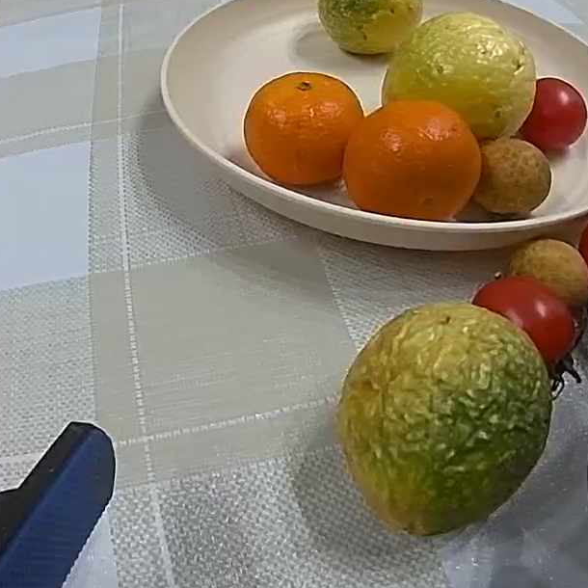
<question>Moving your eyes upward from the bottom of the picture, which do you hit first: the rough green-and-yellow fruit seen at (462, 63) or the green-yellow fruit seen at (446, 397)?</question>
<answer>the green-yellow fruit</answer>
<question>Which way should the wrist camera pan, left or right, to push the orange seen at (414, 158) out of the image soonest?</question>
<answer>left</answer>
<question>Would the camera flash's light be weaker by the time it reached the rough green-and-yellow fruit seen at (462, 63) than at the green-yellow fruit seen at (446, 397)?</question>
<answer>yes</answer>
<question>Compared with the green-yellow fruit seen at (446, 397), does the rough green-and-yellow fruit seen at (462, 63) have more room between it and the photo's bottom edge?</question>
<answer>yes</answer>
